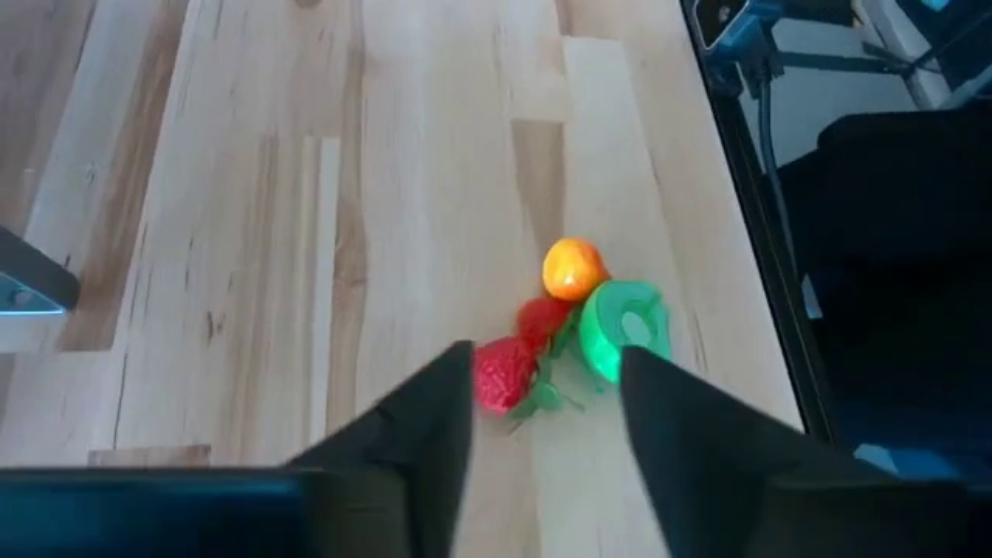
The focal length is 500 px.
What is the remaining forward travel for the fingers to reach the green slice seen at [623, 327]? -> That'd be 0.115 m.
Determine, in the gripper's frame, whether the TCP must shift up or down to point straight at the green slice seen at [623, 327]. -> For pointing at the green slice seen at [623, 327], the required vertical shift in the gripper frame is down.
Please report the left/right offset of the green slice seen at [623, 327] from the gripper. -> Roughly 0.047 m to the right for the green slice seen at [623, 327].
